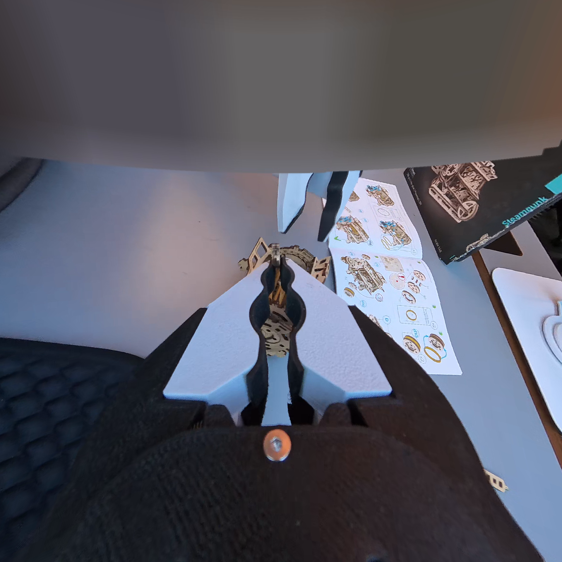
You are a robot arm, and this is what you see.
Compute the norm of the vector from the surface at (113, 368) to the surface at (246, 396). A rough figure will do. Say it as you would aloud.
=> sixteen centimetres
Tell me the distance from the viewpoint to the surface at (44, 176). A rough figure will do. Say it as you would aloud.
=> twenty-six centimetres
In terms of depth, which comes first from the camera: the surface at (246, 396) or the surface at (113, 368)?
=> the surface at (246, 396)
Compare the depth of the surface at (354, 181) and the surface at (247, 218). Which is farther?
=> the surface at (247, 218)
If I'm looking through this camera, how far away is the surface at (166, 395)? A rough figure will do. Say it as you would aloud.
=> six centimetres
What's the z-distance of the surface at (311, 349) from the camera? A rough figure will do. Say it as you would aloud.
=> eight centimetres
What's the distance between the surface at (166, 395) and the surface at (247, 218)? A rough figure will do. Say it as you would aloud.
=> twenty-six centimetres
